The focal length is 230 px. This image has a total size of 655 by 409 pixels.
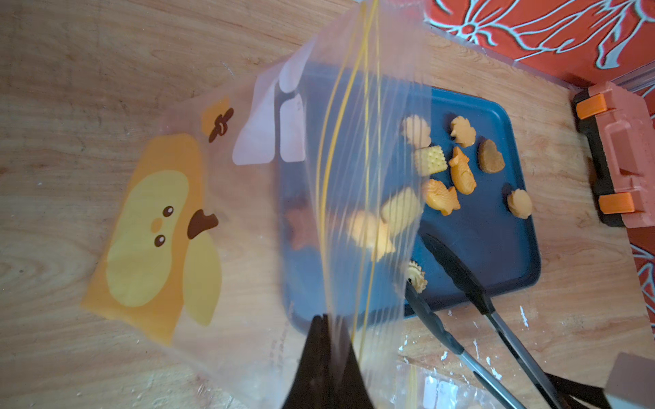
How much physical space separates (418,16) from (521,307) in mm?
433

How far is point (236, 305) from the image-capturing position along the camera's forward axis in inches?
7.52

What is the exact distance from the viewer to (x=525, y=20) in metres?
0.399

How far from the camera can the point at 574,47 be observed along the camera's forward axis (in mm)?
457

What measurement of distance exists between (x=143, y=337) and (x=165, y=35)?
250 millimetres

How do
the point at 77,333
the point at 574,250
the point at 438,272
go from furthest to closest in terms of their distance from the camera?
the point at 574,250
the point at 438,272
the point at 77,333

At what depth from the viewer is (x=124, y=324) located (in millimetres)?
171

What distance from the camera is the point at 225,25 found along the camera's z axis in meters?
0.245

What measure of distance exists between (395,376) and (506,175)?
323mm

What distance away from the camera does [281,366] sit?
192 mm

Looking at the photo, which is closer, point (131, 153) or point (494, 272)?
point (131, 153)

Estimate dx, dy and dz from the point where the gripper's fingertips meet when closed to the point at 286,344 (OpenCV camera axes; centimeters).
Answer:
(-3.9, 6.5, 9.8)

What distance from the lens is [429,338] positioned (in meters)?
0.263

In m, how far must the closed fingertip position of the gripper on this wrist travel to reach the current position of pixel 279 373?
0.137

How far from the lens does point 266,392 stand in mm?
190

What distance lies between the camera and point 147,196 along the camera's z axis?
18.2 centimetres

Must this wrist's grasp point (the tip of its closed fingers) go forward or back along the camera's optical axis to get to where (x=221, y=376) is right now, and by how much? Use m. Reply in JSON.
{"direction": "forward", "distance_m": 0.090}

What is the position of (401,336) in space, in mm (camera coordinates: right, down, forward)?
(74, 139, 246)

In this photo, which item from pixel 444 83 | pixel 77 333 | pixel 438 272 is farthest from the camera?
pixel 444 83

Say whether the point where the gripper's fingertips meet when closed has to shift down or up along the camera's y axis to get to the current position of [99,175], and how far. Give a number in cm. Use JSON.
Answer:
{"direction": "up", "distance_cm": 6.7}

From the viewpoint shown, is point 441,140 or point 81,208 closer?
point 81,208

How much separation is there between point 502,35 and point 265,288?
56.6cm

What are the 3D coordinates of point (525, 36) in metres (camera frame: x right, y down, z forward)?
(0.364, -0.283, 0.430)

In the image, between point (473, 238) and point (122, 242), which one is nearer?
point (122, 242)

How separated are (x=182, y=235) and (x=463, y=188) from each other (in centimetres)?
32.1

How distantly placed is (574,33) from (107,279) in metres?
0.754

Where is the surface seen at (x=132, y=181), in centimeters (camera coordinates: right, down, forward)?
(-16.2, -1.2, 18.6)
